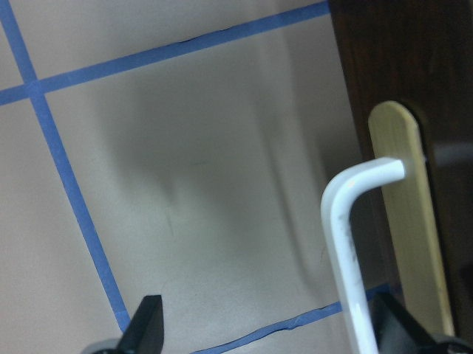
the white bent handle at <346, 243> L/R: right
